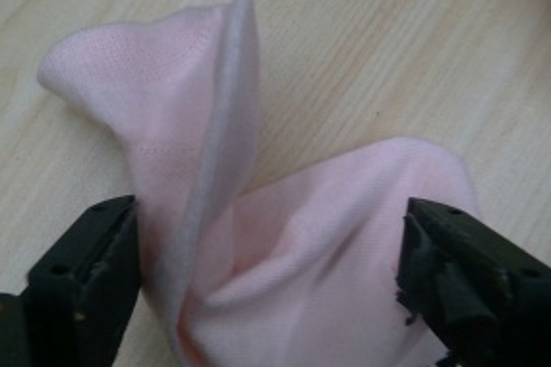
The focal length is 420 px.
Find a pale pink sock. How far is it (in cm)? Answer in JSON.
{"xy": [269, 261], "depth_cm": 9.2}
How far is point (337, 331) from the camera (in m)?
0.090
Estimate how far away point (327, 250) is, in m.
0.094
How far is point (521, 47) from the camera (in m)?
0.129
